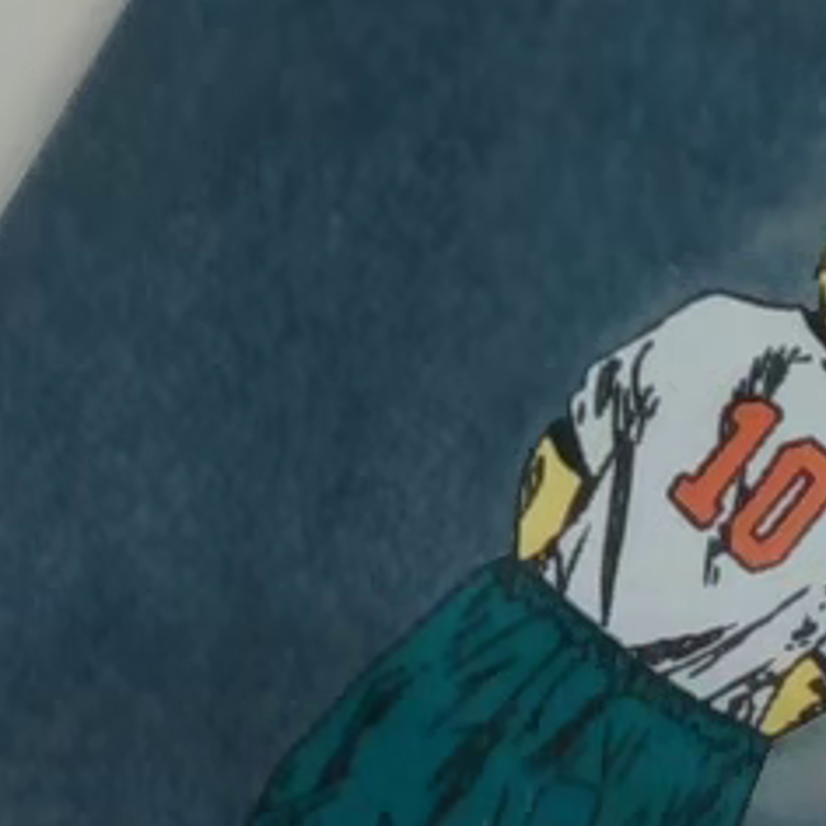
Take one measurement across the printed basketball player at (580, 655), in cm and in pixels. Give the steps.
True size: about 5.1 cm
Opposite edges: (478, 575), (750, 790)
Apparent size = sqrt((750 - 478)^2 + (790 - 575)^2) = 347 px
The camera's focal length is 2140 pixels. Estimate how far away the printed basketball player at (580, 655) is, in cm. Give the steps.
Depth = focal length * true size / apparent size = 2140 * 5.1 / 347 = 31.5 cm
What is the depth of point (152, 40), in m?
0.32
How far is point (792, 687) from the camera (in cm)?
31.8
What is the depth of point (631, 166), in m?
0.33
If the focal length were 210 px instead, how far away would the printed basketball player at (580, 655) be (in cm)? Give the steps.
Depth = focal length * true size / apparent size = 210 * 5.1 / 347 = 3.1 cm
